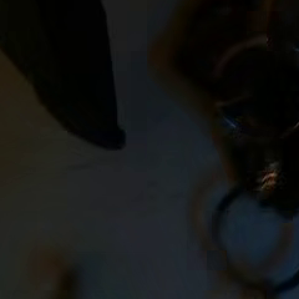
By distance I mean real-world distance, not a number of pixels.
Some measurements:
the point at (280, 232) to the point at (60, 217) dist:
0.05 meters.
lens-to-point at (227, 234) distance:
0.12 meters.
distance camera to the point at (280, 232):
0.12 meters.
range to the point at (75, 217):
0.11 meters.
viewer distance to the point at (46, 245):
0.11 meters.
